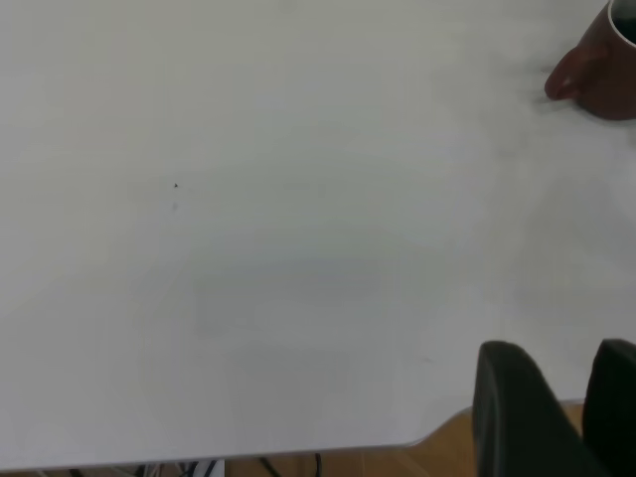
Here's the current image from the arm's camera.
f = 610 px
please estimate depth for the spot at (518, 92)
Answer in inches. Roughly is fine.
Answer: 23 inches
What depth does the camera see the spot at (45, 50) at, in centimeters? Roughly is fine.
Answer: 60 centimeters
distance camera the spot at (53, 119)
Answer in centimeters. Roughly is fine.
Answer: 57 centimeters
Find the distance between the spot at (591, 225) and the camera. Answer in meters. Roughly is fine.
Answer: 0.53 meters
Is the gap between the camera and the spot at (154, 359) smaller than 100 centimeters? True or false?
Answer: true
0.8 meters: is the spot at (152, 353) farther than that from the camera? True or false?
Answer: false
